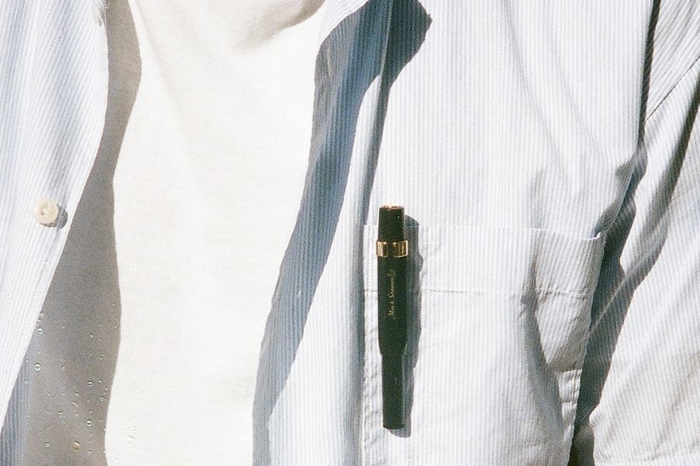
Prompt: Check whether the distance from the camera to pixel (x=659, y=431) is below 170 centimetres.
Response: yes

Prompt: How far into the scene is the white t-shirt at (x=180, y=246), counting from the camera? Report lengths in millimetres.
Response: Estimated at 950 millimetres.

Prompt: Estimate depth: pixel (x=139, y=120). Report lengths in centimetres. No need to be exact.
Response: It's about 95 centimetres away.

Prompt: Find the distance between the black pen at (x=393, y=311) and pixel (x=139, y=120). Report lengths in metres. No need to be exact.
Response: Estimated: 0.16 metres.

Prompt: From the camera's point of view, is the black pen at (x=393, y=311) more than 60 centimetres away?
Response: yes

